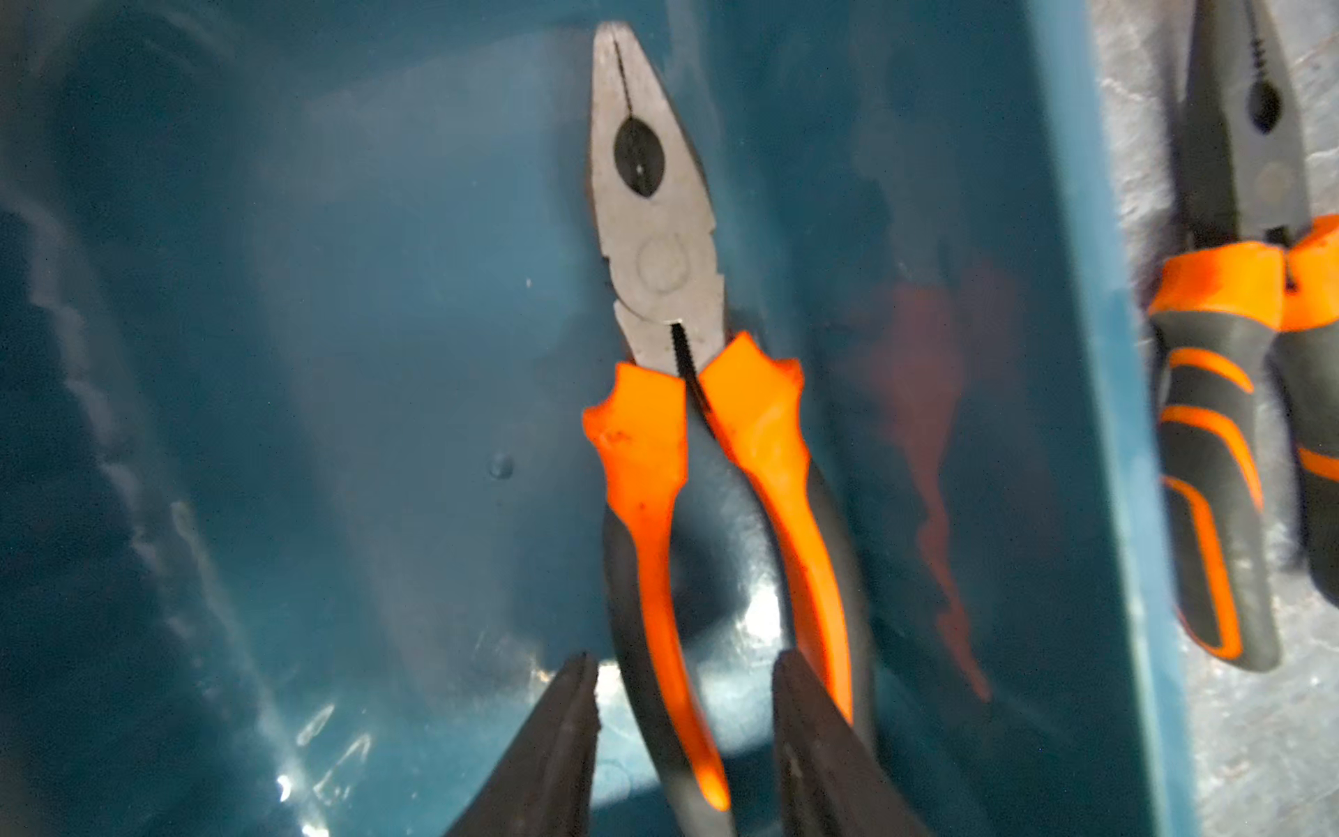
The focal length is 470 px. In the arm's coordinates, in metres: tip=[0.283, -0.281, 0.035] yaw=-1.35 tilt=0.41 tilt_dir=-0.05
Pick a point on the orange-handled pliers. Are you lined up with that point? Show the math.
Orange-handled pliers: pixel (648, 190)
Spot straight below the gripper: (676, 678)
Offset right in the picture ≈ -0.005 m
Offset up in the picture ≈ 0.089 m
Picture right, in the arm's axes = (cos(yaw), sin(yaw)) = (cos(-1.35), sin(-1.35)) = (0.219, -0.976)
Picture up, in the arm's axes = (-sin(yaw), cos(yaw)) = (0.976, 0.219)
Move = offset right × picture right + offset up × picture up = -0.005 × (0.219, -0.976) + 0.089 × (0.976, 0.219) = (0.086, 0.024) m
Target = tip + move = (0.283, -0.281) + (0.086, 0.024) = (0.369, -0.257) m
Length of the move = √(0.086² + 0.024²) = 0.089 m
Lined up (within 0.02 m)? 0.089 ≥ 0.02, so no
